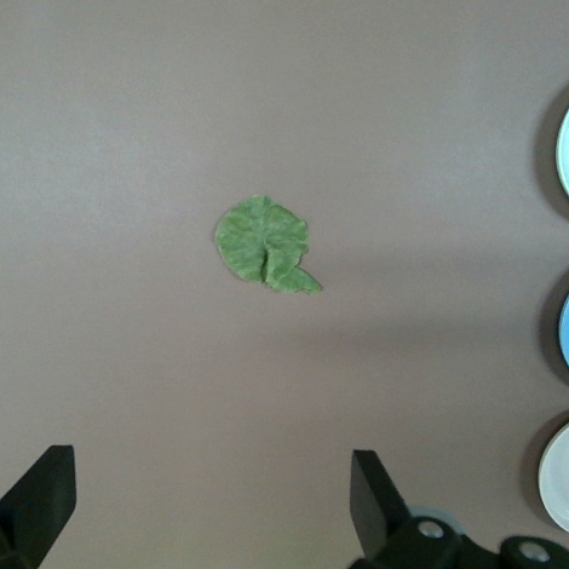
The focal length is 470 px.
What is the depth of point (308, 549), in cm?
67.7
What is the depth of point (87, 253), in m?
0.605
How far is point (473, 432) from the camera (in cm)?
64.6
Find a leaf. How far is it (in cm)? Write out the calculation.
Pixel: (259, 236)
Edges: (252, 196), (274, 288)
Size in pixels = sqrt((274 - 252)^2 + (288 - 196)^2) = 95 px
Real size: about 12.0 cm
Distance from the camera = focal length * real size / size in pixels = 470 * 12.0 / 95 = 59.4 cm
